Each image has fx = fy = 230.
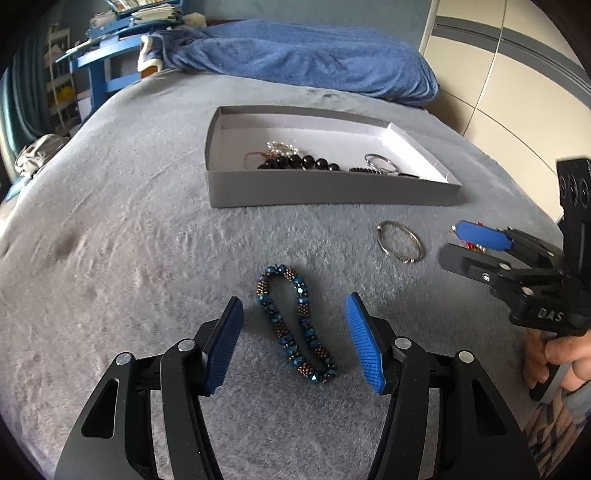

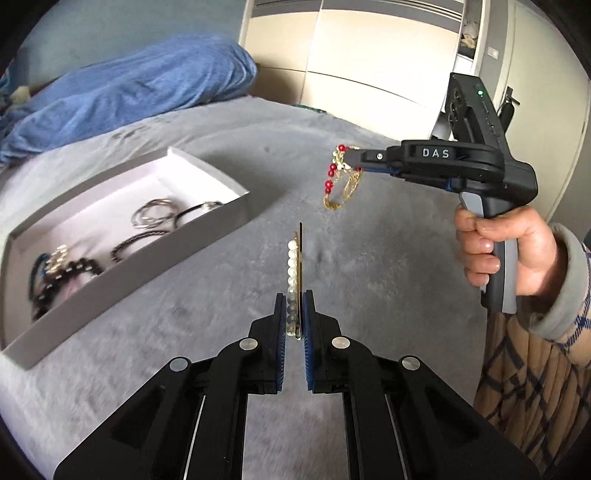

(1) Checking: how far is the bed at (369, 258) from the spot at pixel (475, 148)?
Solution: 14.5 cm
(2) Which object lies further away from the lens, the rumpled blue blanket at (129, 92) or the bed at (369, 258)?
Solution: The rumpled blue blanket
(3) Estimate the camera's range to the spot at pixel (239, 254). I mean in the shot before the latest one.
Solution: 15.2 cm
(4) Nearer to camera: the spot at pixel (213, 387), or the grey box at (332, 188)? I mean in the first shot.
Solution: The spot at pixel (213, 387)
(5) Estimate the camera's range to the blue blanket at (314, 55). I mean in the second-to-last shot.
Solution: 72.0 cm
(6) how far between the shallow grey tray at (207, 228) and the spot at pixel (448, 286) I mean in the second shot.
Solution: 25.1 cm
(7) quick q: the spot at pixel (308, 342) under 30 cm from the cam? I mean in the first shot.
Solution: Yes
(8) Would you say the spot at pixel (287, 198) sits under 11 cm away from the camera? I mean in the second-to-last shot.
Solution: No
